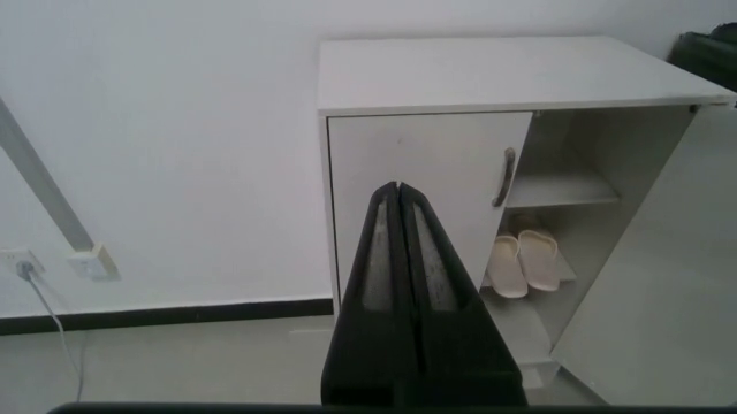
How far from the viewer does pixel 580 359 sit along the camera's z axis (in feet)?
2.42

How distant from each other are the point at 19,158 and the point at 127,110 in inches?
8.55

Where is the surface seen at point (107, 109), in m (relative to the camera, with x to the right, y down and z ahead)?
(-0.432, -0.172, 0.627)

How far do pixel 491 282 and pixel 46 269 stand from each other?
0.97m

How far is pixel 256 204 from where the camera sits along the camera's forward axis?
0.78 metres

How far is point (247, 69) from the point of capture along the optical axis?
606 mm

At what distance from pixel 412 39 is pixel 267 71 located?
0.781 ft

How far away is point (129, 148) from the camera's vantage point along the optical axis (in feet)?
2.22

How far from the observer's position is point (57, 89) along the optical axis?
23.61 inches

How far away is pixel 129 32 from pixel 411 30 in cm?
42.6

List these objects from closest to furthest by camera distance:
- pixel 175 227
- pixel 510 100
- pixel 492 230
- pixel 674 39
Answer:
pixel 510 100, pixel 492 230, pixel 674 39, pixel 175 227

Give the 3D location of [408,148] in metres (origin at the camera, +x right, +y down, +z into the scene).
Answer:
(0.047, -0.071, 0.419)

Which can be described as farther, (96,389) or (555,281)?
(96,389)

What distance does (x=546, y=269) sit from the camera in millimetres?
716

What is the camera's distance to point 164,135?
2.176ft

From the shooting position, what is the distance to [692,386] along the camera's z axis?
57.8cm

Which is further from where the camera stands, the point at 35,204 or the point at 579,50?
the point at 35,204

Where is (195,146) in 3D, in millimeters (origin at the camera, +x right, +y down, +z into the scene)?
(-310, -120, 683)

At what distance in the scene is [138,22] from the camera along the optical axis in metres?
0.55

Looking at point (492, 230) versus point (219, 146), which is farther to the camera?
point (219, 146)

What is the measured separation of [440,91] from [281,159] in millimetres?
385

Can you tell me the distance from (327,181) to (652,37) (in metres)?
0.63

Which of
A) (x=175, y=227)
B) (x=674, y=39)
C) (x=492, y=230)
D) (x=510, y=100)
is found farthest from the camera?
(x=175, y=227)
